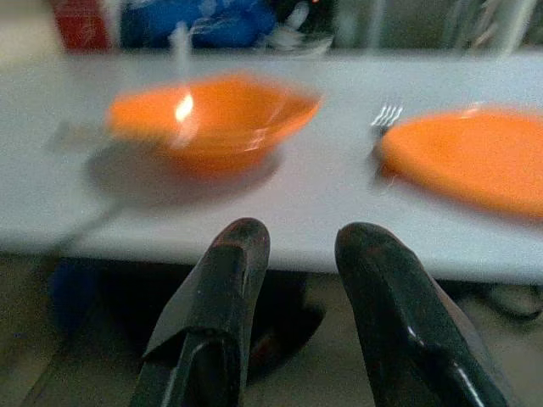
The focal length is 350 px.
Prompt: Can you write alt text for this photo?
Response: A blurry view past two dark gripper fingers of an orange bowl, an orange plate and a fork on a table.

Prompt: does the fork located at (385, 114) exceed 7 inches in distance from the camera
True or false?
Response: True

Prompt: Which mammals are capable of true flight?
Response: Bats

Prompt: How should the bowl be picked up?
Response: Gently, by its rim

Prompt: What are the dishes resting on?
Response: They are on a plain, pale tabletop.

